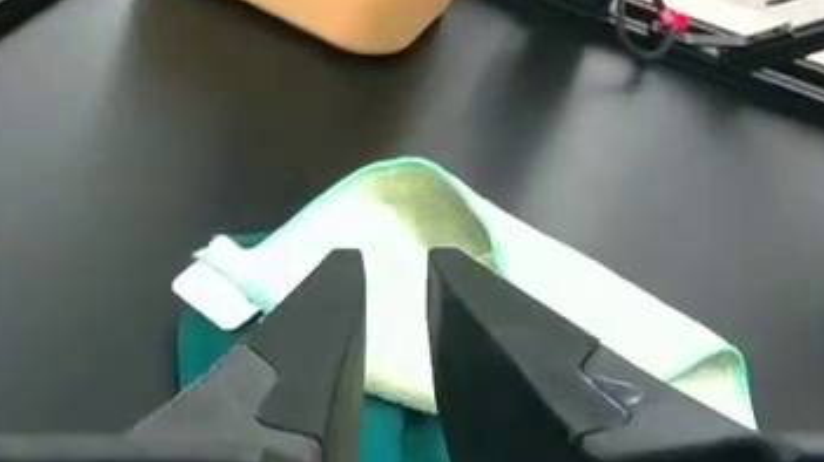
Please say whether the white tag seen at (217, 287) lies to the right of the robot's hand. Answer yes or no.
No
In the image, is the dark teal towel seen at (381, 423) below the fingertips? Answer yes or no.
Yes
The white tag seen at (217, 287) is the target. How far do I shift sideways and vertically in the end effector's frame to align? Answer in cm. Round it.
6 centimetres left, 12 centimetres down
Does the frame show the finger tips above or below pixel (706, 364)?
Above
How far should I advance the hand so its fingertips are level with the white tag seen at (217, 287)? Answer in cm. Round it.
20 centimetres
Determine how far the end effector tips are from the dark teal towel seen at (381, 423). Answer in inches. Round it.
8 inches
